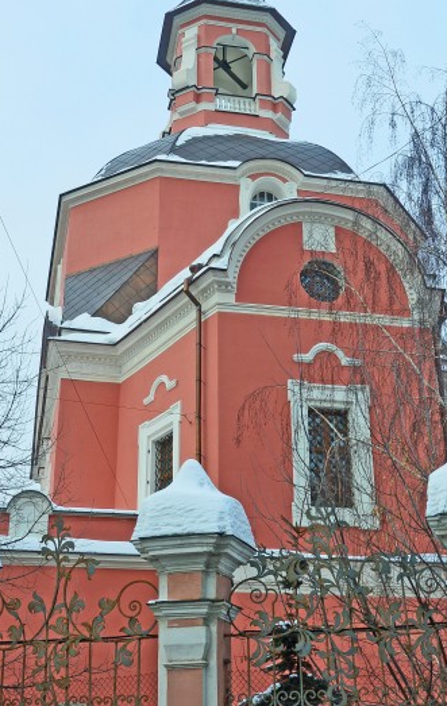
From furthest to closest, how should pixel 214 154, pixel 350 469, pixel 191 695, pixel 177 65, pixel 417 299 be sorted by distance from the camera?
1. pixel 177 65
2. pixel 214 154
3. pixel 350 469
4. pixel 417 299
5. pixel 191 695

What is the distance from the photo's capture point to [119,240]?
61.3 feet

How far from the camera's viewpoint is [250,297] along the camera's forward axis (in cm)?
1401

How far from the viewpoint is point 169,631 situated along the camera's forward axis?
5827 millimetres

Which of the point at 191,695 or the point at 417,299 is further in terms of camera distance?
the point at 417,299

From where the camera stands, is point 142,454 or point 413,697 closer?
point 413,697

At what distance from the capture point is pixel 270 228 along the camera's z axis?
14.5 m

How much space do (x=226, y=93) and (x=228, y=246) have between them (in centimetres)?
1001

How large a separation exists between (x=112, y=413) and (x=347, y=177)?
20.4 feet

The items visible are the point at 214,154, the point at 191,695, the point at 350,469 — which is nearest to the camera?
the point at 191,695

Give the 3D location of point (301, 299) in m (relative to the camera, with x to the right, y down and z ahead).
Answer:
(1.05, -0.73, 14.19)

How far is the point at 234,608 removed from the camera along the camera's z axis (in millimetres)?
6036

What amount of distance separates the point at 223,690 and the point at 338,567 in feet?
3.44

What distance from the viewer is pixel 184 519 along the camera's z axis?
19.4ft

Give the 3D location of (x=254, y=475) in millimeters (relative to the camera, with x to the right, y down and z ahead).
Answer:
(382, 1511, 13072)

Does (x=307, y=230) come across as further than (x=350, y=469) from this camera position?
Yes

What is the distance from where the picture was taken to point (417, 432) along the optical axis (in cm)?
952

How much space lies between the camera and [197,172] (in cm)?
1863

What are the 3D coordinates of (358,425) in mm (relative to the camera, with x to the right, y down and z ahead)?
(1647, 888, 12929)

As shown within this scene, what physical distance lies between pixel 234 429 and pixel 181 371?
158cm

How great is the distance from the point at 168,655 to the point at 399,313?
7656 mm

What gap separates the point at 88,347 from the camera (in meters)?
16.6

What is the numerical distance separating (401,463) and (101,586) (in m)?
4.35
